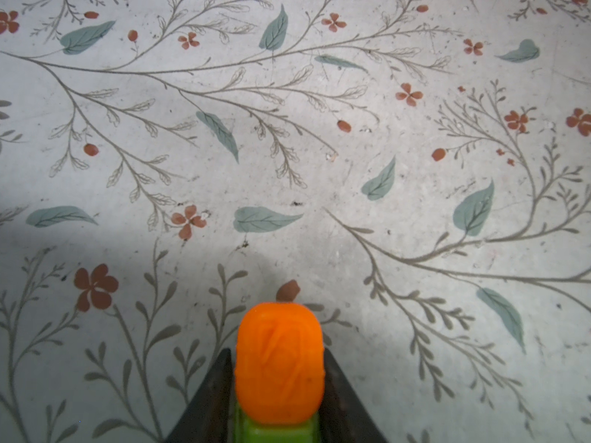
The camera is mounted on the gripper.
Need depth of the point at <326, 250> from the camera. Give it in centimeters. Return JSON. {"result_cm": 11.4}
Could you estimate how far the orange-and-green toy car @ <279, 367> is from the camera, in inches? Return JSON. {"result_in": 2.6}
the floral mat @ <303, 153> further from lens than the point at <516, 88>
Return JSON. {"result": false}
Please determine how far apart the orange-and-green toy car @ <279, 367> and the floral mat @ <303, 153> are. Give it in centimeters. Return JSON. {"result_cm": 9.2}
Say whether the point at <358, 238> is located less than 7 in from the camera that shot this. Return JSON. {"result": true}
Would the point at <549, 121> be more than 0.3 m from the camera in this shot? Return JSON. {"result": false}
